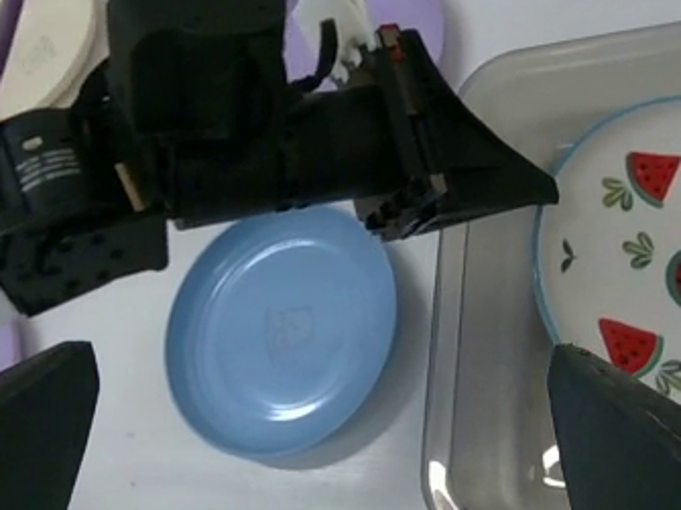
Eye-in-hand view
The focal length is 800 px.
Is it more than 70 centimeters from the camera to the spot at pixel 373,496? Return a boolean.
False
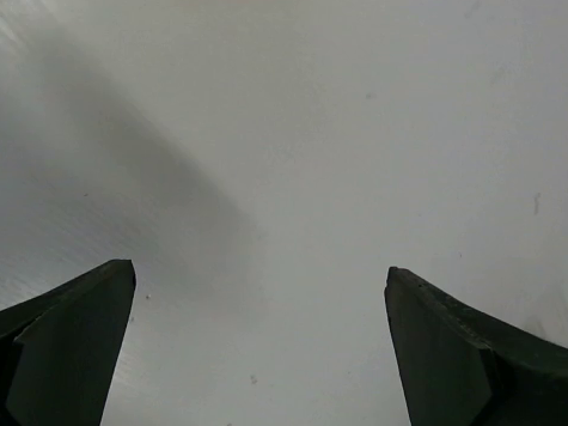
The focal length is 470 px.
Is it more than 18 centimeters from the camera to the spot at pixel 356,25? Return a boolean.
True
